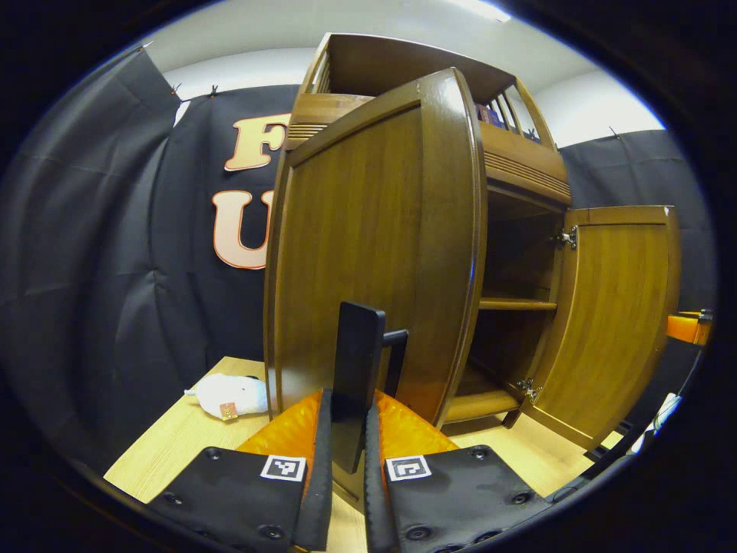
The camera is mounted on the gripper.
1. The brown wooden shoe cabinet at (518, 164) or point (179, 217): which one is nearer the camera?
the brown wooden shoe cabinet at (518, 164)
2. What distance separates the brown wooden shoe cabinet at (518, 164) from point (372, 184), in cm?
40.4 cm
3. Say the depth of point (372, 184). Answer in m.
0.189 m
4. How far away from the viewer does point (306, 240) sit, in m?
0.282 m
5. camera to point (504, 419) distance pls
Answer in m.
0.487 m
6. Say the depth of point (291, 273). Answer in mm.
313 mm
